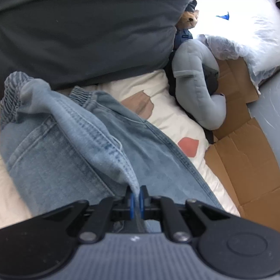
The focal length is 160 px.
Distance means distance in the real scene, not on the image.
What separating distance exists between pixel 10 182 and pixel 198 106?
0.42 m

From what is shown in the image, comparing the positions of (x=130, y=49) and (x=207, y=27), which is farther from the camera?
(x=207, y=27)

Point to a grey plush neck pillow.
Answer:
(199,86)

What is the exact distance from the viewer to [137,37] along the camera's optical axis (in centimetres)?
28.6

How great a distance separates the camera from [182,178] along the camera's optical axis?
342 mm

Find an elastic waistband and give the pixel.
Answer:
[10, 96]

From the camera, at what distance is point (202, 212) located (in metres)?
0.07

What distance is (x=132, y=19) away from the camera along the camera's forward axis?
245 millimetres

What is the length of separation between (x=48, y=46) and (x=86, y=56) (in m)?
0.08

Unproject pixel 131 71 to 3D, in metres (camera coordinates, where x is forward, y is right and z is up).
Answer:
(0.348, -0.020, 0.162)

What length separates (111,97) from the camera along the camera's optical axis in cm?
32.2

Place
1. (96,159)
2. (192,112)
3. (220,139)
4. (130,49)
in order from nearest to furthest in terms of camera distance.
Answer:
(96,159) → (130,49) → (192,112) → (220,139)

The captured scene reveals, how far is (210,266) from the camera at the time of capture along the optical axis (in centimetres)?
3.7

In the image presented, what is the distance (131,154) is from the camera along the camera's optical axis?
29.9 centimetres

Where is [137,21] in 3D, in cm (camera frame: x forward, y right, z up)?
(25.4, -0.3, 24.2)

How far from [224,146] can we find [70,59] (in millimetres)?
589

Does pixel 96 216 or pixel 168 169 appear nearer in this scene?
pixel 96 216

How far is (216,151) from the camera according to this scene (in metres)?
0.58

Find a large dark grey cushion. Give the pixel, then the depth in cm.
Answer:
(72, 39), 21.8 cm

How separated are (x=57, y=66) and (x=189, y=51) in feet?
1.03
